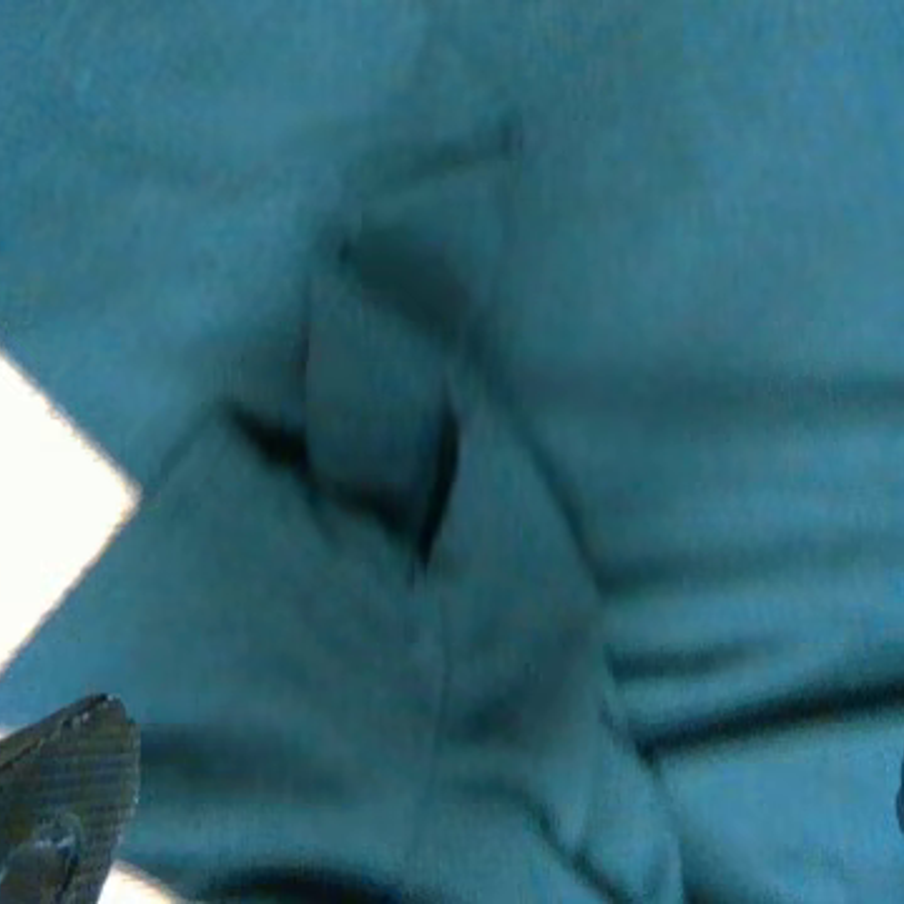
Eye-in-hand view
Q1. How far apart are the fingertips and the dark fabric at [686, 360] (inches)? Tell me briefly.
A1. My estimate: 6.7 inches.

